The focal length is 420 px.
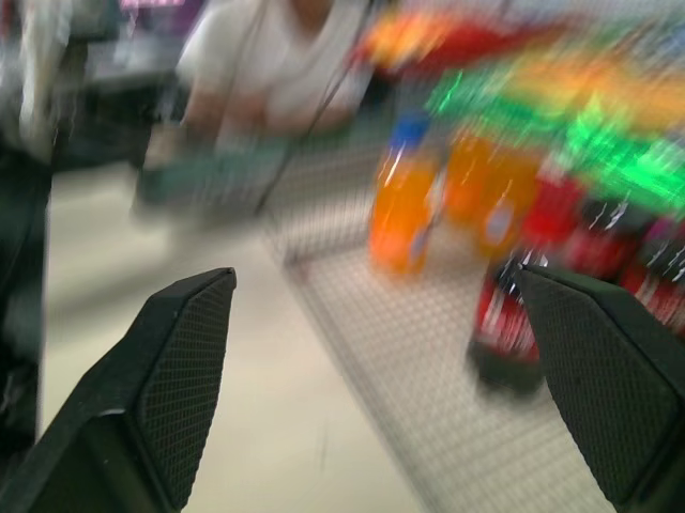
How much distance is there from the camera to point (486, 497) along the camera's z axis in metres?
0.257

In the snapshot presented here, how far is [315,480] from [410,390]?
0.096 m

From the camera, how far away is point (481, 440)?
28.7 centimetres

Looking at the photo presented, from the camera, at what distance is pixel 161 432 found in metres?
0.062

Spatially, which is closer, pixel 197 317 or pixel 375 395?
pixel 197 317

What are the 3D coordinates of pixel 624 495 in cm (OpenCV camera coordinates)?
(4.5, 3.9, 6.6)

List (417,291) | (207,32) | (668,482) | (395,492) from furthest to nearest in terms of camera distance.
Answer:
(207,32), (417,291), (395,492), (668,482)

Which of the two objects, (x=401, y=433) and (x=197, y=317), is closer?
(x=197, y=317)

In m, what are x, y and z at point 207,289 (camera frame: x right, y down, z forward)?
(-0.026, 0.007, 0.083)

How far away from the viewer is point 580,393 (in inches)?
3.05

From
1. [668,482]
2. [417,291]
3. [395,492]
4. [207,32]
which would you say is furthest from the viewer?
[207,32]

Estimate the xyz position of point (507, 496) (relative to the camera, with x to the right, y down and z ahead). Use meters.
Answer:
(0.105, 0.151, 0.257)

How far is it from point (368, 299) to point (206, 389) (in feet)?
1.067

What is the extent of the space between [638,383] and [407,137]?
1.094 ft

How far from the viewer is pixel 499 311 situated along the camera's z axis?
1.014ft

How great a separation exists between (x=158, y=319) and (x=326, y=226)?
1.392 feet

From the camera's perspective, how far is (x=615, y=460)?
0.068m

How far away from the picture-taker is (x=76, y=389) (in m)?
0.059

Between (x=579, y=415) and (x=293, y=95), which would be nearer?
(x=579, y=415)

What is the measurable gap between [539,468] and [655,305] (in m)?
0.144

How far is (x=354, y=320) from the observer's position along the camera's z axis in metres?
0.379

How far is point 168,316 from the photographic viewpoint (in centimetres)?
7.0

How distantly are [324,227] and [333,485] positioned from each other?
28.8cm
